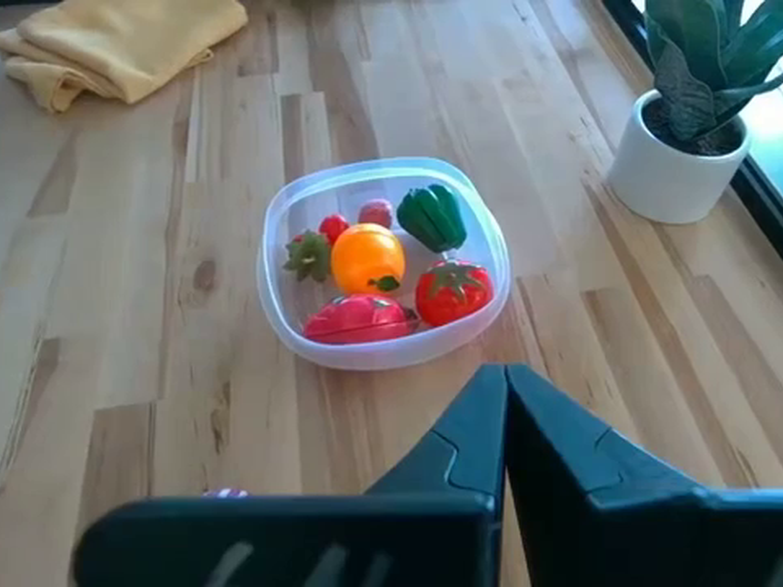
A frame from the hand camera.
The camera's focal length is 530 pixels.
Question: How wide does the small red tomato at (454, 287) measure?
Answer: I'd put it at 0.056 m.

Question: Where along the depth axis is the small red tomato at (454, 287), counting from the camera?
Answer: Roughly 0.374 m.

